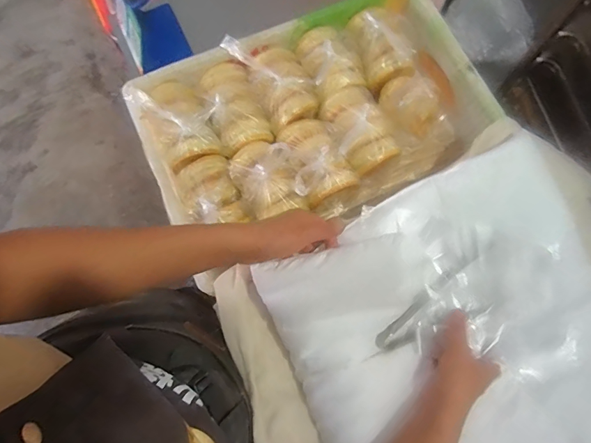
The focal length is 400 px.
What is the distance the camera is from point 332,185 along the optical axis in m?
0.685

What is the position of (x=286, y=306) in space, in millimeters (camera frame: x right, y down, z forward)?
(-11, 110, 510)

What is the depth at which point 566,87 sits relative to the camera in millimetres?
1105

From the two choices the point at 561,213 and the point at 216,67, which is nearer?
the point at 561,213

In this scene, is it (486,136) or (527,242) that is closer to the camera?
(527,242)

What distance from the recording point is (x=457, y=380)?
17.80 inches

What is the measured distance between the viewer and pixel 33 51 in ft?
6.265

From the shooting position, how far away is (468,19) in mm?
1529

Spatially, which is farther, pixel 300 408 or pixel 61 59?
pixel 61 59

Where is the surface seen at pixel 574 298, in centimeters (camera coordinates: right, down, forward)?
(42.3, 11.7, 58.1)

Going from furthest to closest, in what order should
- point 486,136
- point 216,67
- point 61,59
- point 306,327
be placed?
point 61,59 > point 216,67 > point 486,136 > point 306,327

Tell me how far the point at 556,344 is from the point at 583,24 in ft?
2.900

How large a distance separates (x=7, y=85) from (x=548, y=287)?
225.6cm

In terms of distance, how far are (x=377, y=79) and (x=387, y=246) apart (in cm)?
43.0

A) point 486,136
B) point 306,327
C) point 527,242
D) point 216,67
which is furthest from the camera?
point 216,67

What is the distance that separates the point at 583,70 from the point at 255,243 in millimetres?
1089

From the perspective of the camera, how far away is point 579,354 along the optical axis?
0.543 m

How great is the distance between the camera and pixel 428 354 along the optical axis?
0.512m

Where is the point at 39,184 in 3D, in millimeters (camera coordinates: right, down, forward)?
(-1070, -155, 1715)

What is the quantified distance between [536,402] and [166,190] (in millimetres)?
645

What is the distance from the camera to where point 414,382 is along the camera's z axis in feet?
1.628

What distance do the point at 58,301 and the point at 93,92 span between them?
174.2 centimetres

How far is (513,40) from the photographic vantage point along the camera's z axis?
1.519 metres
